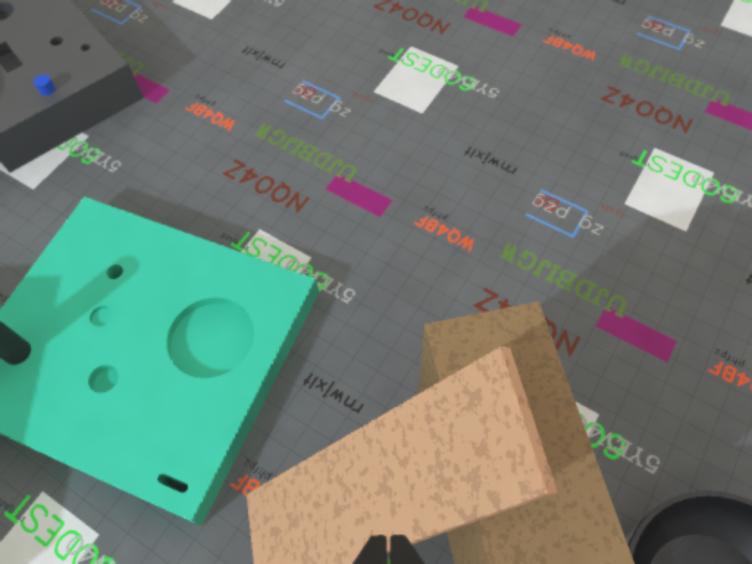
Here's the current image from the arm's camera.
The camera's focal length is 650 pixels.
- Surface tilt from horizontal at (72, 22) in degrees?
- 0°.
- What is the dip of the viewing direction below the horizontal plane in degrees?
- 62°.
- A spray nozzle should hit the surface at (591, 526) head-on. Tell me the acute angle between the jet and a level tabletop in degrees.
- 90°.
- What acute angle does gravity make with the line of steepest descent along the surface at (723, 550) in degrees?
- 88°.
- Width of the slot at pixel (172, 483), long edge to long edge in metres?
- 0.005 m.
